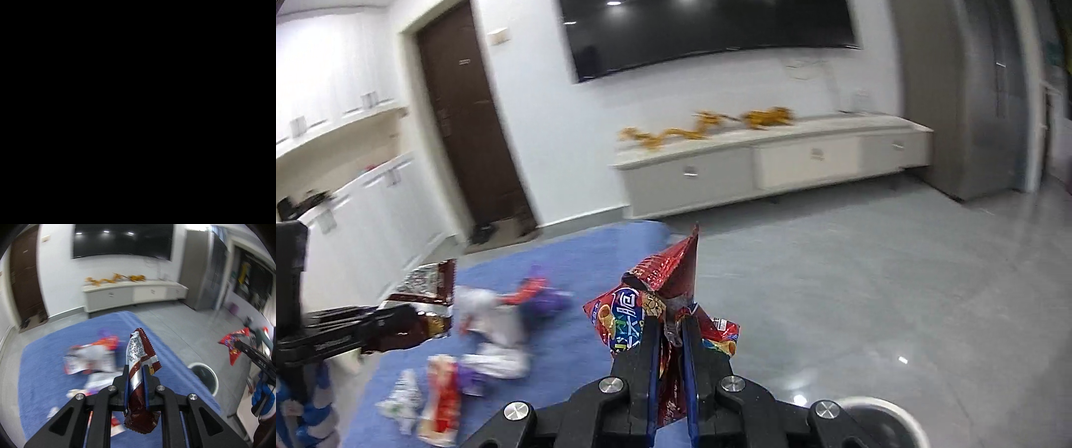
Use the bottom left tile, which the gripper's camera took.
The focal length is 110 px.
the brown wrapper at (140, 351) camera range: 13.6 cm.
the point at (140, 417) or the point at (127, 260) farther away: The point at (127, 260).
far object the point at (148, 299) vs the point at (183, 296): The point at (183, 296).
